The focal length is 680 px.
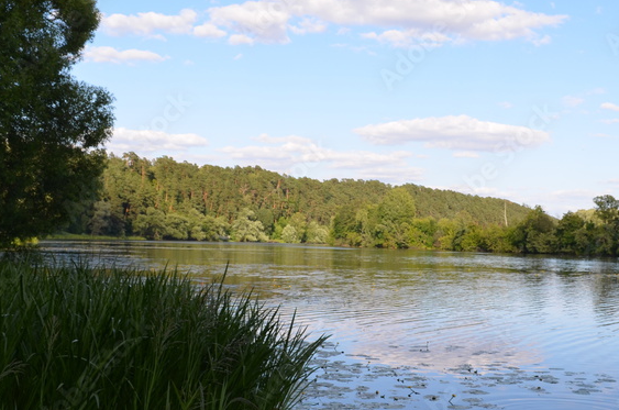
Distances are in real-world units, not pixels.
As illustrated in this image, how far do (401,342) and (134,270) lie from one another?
30.1 feet

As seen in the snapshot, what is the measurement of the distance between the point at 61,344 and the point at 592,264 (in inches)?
2563

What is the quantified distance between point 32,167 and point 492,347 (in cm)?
1487

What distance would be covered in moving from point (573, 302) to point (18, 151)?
69.1 ft

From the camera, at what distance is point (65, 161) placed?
23.6 metres

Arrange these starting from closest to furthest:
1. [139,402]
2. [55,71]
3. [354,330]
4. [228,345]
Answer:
[139,402] < [228,345] < [354,330] < [55,71]

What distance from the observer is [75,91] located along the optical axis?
24138mm

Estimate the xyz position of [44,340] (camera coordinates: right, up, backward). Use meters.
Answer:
(-2.27, -1.16, -6.06)

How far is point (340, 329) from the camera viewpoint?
18376 mm

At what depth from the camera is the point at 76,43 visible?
2676 cm

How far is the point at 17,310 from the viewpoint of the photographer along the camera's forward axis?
21.3 feet

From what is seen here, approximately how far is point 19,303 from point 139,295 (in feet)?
3.64

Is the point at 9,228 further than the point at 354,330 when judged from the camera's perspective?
Yes

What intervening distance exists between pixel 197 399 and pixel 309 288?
75.5 feet

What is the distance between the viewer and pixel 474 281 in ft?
124

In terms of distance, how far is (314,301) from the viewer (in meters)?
24.5

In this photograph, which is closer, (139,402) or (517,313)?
(139,402)

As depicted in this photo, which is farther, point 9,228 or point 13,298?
point 9,228

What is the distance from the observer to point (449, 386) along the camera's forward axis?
38.5 ft

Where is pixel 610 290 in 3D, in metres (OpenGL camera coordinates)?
(15.12, -4.31, -32.78)

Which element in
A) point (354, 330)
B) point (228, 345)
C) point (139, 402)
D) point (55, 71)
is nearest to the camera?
point (139, 402)

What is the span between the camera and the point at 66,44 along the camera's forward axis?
86.5 feet

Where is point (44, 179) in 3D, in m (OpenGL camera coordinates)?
(-8.77, 0.85, -23.40)
